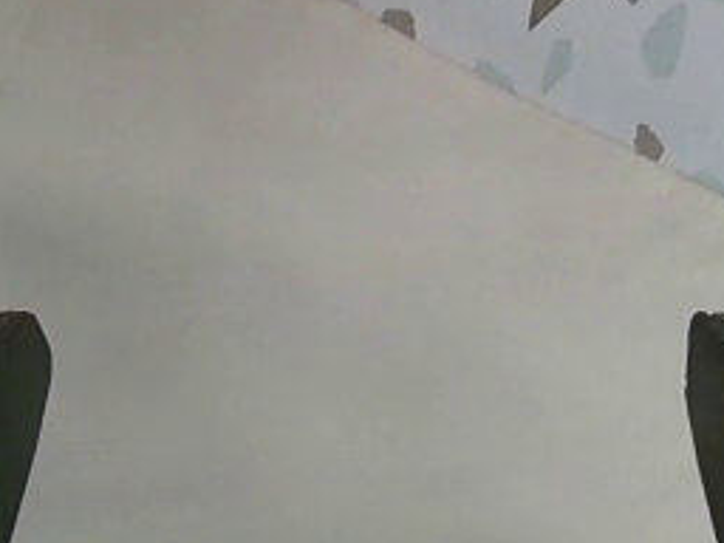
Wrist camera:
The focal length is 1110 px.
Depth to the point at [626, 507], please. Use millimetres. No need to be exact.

307

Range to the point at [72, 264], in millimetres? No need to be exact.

250

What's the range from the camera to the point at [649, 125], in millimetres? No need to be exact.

294

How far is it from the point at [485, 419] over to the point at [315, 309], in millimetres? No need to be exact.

55

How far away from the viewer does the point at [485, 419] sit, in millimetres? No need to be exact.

289

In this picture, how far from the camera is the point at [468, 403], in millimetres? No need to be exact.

287

